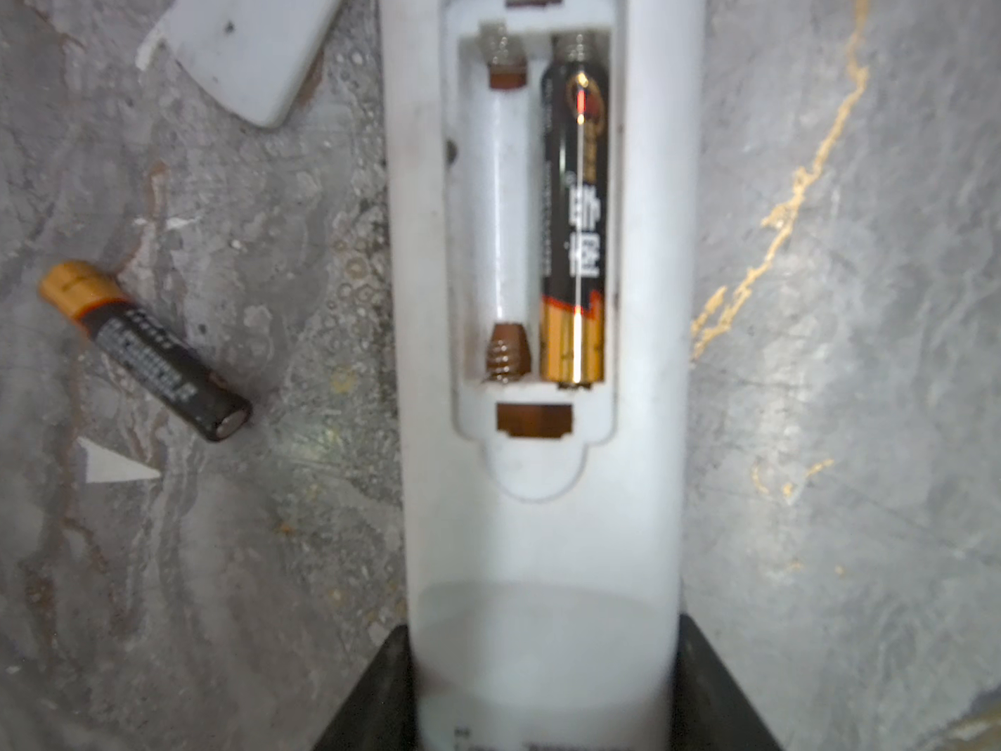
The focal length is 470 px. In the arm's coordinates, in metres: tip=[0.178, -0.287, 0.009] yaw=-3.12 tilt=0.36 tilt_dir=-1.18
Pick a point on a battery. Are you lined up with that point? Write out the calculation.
Battery: pixel (77, 287)
Where the gripper would land: (534, 652)
Gap right in the picture ≈ -0.094 m
Gap up in the picture ≈ 0.067 m
Picture right, in the arm's axes = (cos(yaw), sin(yaw)) = (cos(-3.12), sin(-3.12)) = (-1.000, -0.022)
Picture up, in the arm's axes = (-sin(yaw), cos(yaw)) = (0.022, -1.000)
Move = gap right · picture right + gap up · picture up = -0.094 · (-1.000, -0.022) + 0.067 · (0.022, -1.000) = (0.095, -0.065) m
Goal = tip + move = (0.178, -0.287) + (0.095, -0.065) = (0.273, -0.352) m
Length of the move = √(0.095² + (-0.065)²) = 0.115 m
Lined up (within 0.02 m)? 0.115 ≥ 0.02, so no
